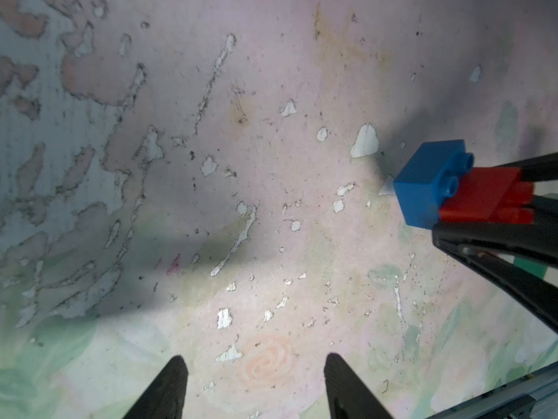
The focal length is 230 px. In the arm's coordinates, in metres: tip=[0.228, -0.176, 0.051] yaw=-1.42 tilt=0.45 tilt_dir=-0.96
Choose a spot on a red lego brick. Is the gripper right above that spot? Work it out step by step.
Red lego brick: pixel (491, 197)
Going straight down, the gripper lands at: (227, 303)
Error right in the picture ≈ 0.113 m
Error up in the picture ≈ 0.056 m
Picture right, in the arm's axes = (cos(yaw), sin(yaw)) = (cos(-1.42), sin(-1.42)) = (0.150, -0.989)
Picture up, in the arm's axes = (-sin(yaw), cos(yaw)) = (0.989, 0.150)
Move = error right × picture right + error up × picture up = 0.113 × (0.150, -0.989) + 0.056 × (0.989, 0.150) = (0.072, -0.103) m
Goal = tip + move = (0.228, -0.176) + (0.072, -0.103) = (0.300, -0.279) m
Distance to move = √(0.072² + (-0.103)²) = 0.126 m
Lined up (within 0.02 m)? 0.126 ≥ 0.02, so no
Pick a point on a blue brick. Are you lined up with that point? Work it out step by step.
Blue brick: pixel (426, 182)
Going straight down, the gripper lands at: (227, 303)
Error right in the picture ≈ 0.092 m
Error up in the picture ≈ 0.061 m
Picture right, in the arm's axes = (cos(yaw), sin(yaw)) = (cos(-1.42), sin(-1.42)) = (0.150, -0.989)
Picture up, in the arm's axes = (-sin(yaw), cos(yaw)) = (0.989, 0.150)
Move = error right × picture right + error up × picture up = 0.092 × (0.150, -0.989) + 0.061 × (0.989, 0.150) = (0.074, -0.082) m
Goal = tip + move = (0.228, -0.176) + (0.074, -0.082) = (0.302, -0.258) m
Distance to move = √(0.074² + (-0.082)²) = 0.110 m
Lined up (within 0.02 m)? 0.110 ≥ 0.02, so no
